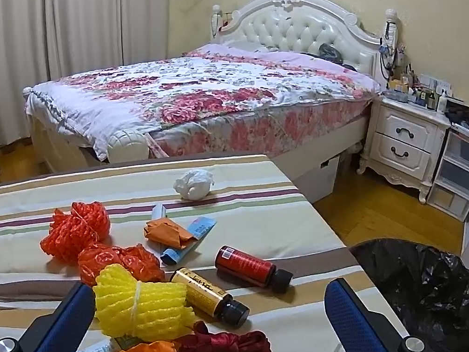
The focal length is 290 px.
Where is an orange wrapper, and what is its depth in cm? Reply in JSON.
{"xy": [166, 233], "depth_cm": 27.8}
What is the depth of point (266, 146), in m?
0.96
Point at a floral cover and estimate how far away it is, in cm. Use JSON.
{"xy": [205, 94], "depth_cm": 86.6}
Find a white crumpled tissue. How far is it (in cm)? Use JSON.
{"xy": [194, 184], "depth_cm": 35.5}
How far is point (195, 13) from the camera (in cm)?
273.9
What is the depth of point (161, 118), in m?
0.69
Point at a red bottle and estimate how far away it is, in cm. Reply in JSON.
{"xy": [252, 266], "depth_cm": 24.5}
